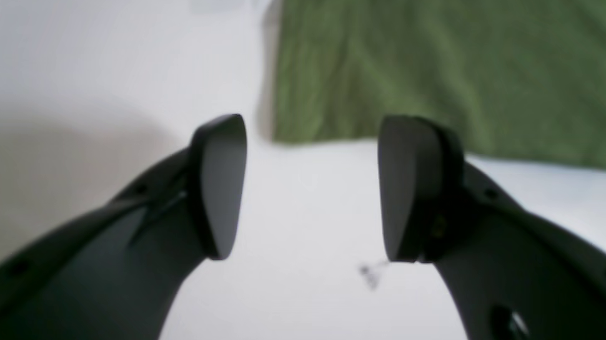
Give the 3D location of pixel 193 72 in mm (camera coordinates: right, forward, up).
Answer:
(-61, 192, 55)

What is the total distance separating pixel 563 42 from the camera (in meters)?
0.216

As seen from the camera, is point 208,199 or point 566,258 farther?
point 208,199

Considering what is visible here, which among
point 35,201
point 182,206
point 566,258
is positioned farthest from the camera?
point 35,201

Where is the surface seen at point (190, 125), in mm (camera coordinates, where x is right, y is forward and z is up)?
(-61, 186, 24)

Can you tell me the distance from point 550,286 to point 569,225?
6.89 inches

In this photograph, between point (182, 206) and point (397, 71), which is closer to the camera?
point (182, 206)

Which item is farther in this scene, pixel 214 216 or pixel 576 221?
pixel 576 221

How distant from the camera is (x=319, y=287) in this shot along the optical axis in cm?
17.5

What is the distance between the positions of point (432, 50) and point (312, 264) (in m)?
0.147

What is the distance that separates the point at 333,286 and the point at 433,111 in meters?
0.115

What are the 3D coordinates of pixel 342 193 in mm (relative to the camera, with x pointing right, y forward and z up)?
(22, 185, -12)

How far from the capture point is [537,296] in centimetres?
6.1

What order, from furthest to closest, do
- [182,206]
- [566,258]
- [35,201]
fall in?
[35,201] → [182,206] → [566,258]

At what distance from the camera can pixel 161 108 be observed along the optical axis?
18.7cm

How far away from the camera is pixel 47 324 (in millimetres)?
55

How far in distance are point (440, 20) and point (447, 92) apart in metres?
0.049

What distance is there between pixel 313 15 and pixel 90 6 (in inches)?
5.05

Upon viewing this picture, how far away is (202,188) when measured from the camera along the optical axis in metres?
0.085

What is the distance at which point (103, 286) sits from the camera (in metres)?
0.065

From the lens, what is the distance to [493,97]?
7.99 inches

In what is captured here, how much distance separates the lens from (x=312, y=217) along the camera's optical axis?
0.596 ft

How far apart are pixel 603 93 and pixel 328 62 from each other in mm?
184
